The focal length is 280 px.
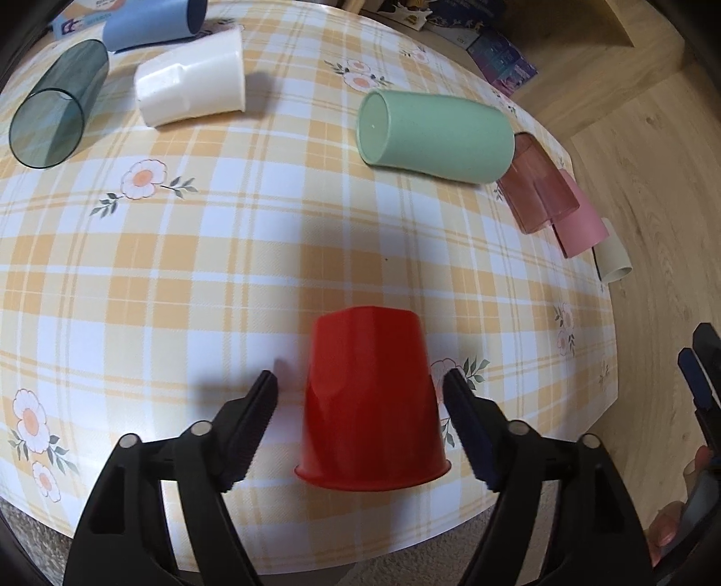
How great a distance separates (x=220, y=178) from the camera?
137mm

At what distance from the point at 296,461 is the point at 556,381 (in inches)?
10.29

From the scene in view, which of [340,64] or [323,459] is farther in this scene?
[340,64]

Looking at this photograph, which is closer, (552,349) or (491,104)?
(552,349)

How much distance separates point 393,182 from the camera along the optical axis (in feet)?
0.617

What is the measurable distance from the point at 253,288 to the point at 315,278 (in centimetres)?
3.4

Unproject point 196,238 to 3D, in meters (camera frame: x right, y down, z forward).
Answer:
(-0.086, -0.032, 0.126)

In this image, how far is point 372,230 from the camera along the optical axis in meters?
0.171

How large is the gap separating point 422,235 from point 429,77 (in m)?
0.263

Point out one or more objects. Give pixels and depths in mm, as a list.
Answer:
- red cup (370, 401): 83 mm
- checked tablecloth (225, 253): 131 mm

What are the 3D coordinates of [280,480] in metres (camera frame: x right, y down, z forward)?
(-0.040, 0.092, 0.116)

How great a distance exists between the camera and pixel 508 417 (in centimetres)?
18.7

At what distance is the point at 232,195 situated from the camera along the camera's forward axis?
138 mm

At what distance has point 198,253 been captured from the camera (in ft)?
0.410

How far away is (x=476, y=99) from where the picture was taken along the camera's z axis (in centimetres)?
30.9

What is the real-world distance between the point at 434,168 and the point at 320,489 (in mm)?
216

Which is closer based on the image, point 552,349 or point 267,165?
point 267,165

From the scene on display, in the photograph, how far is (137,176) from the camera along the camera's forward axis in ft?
0.377
